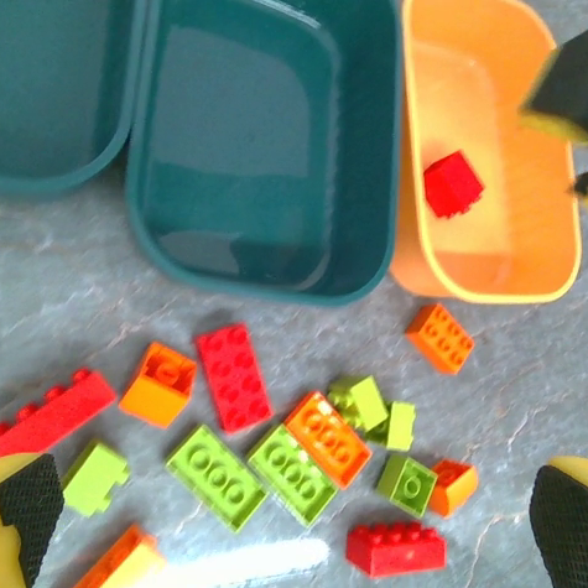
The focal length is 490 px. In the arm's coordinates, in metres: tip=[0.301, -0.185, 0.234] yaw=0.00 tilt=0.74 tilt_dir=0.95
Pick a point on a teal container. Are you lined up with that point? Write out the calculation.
Teal container: pixel (259, 104)
Spot straight below the gripper: (129, 404)
Error right in the image ≈ 0.085 m
Error up in the image ≈ 0.207 m
Image right, in the arm's axes = (cos(yaw), sin(yaw)) = (cos(0.00), sin(0.00)) = (1.000, 0.000)
Image up, in the arm's axes = (-sin(yaw), cos(yaw)) = (0.000, 1.000)
Move = error right × image right + error up × image up = 0.085 × (1.000, 0.000) + 0.207 × (0.000, 1.000) = (0.085, 0.207) m
Target = tip + move = (0.301, -0.185) + (0.085, 0.207) = (0.386, 0.022) m
Length of the move = √(0.085² + 0.207²) = 0.224 m
Lined up (within 0.02 m)? 0.224 ≥ 0.02, so no
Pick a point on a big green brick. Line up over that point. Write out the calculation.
Big green brick: pixel (203, 463)
Spot straight below the gripper: (129, 404)
Error right in the image ≈ 0.047 m
Error up in the image ≈ -0.039 m
Image right, in the arm's axes = (cos(yaw), sin(yaw)) = (cos(0.00), sin(0.00)) = (1.000, 0.000)
Image up, in the arm's axes = (-sin(yaw), cos(yaw)) = (0.000, 1.000)
Move = error right × image right + error up × image up = 0.047 × (1.000, 0.000) + (-0.039) × (0.000, 1.000) = (0.047, -0.039) m
Target = tip + move = (0.301, -0.185) + (0.047, -0.039) = (0.348, -0.224) m
Length of the move = √(0.047² + (-0.039)²) = 0.061 m
Lined up already (within 0.02 m)? 0.061 ≥ 0.02, so no
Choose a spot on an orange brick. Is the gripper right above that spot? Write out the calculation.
Orange brick: pixel (435, 331)
Spot straight below the gripper: (129, 404)
Error right in the image ≈ 0.222 m
Error up in the image ≈ 0.045 m
Image right, in the arm's axes = (cos(yaw), sin(yaw)) = (cos(0.00), sin(0.00)) = (1.000, 0.000)
Image up, in the arm's axes = (-sin(yaw), cos(yaw)) = (0.000, 1.000)
Move = error right × image right + error up × image up = 0.222 × (1.000, 0.000) + 0.045 × (0.000, 1.000) = (0.222, 0.045) m
Target = tip + move = (0.301, -0.185) + (0.222, 0.045) = (0.523, -0.140) m
Length of the move = √(0.222² + 0.045²) = 0.227 m
Lined up (within 0.02 m)? 0.227 ≥ 0.02, so no
